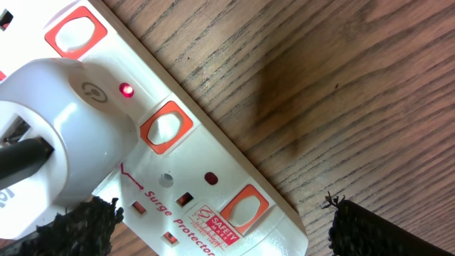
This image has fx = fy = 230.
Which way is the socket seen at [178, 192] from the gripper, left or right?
left
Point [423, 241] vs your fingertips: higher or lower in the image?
lower
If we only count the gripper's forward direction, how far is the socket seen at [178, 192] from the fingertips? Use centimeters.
1.5 centimeters
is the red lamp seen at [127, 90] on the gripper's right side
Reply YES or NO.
NO
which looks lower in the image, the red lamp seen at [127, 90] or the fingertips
the fingertips
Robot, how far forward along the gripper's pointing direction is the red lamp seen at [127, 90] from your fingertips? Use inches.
1.0 inches
